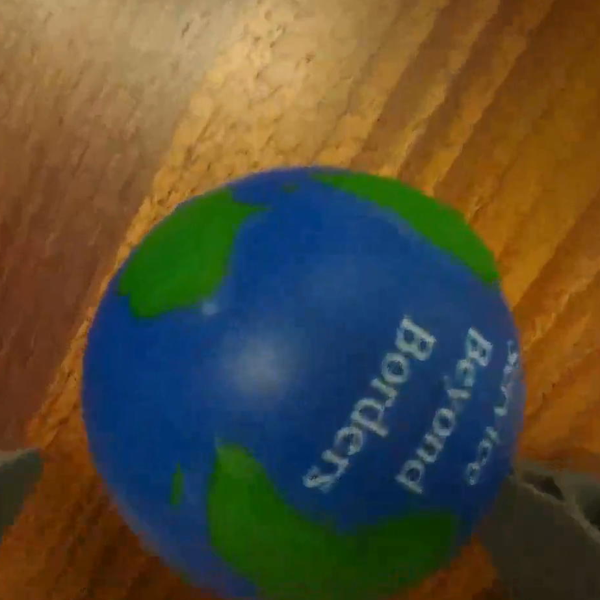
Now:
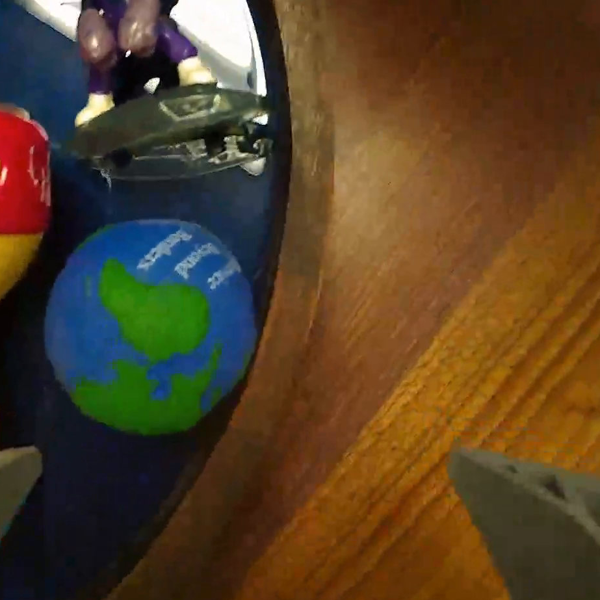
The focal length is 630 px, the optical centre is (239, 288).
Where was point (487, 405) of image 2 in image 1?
hidden
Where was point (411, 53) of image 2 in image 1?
out of view
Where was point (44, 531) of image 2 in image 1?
out of view
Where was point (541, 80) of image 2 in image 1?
out of view
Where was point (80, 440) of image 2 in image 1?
out of view
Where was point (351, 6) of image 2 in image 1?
out of view
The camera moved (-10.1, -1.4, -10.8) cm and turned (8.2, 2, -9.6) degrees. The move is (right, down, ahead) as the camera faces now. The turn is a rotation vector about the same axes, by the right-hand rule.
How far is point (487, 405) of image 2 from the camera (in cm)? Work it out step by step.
Match in image 1: hidden, so can't triangulate
Depth by eye ≈ 23.6 cm
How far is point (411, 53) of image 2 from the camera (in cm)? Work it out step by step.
Match in image 1: out of view, so can't triangulate
Depth by eye ≈ 23.7 cm
